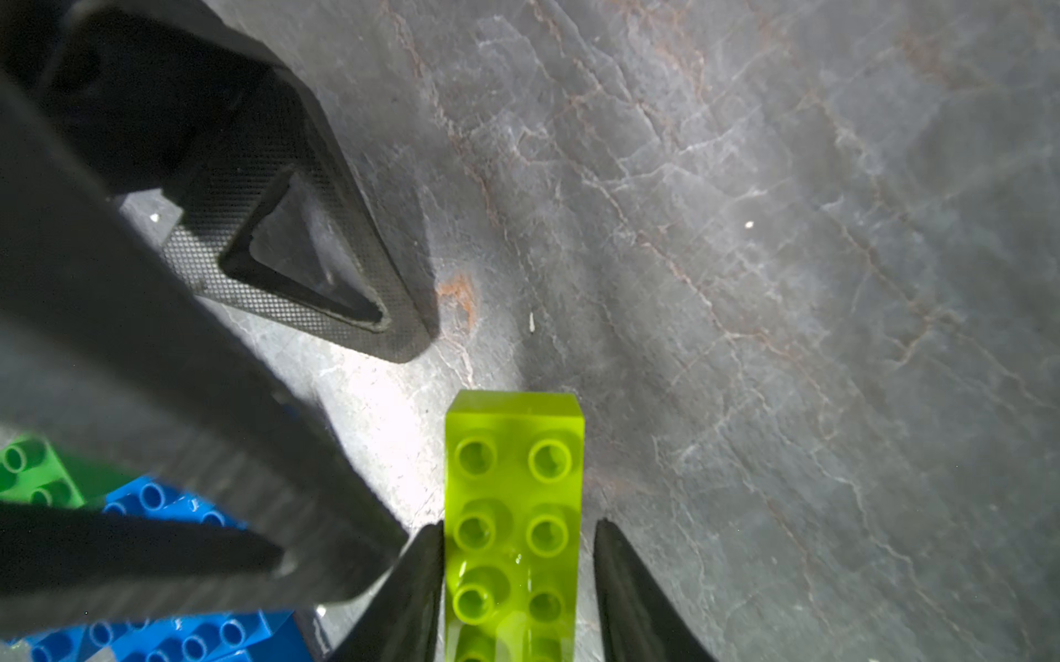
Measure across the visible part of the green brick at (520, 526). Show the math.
Physical span ≈ 3.1 cm
Opposite edges: (444, 526), (579, 527)
Apparent span = √((579 − 444)² + (527 − 526)²) = 135 px
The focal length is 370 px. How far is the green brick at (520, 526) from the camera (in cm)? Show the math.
Distance from the camera = focal length × physical span ÷ apparent span = 370 × 3.1 ÷ 135 = 8.5 cm
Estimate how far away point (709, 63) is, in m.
0.11
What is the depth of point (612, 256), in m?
0.12
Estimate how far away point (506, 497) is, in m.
0.09
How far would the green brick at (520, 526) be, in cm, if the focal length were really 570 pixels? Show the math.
Distance from the camera = focal length × physical span ÷ apparent span = 570 × 3.1 ÷ 135 = 13.1 cm
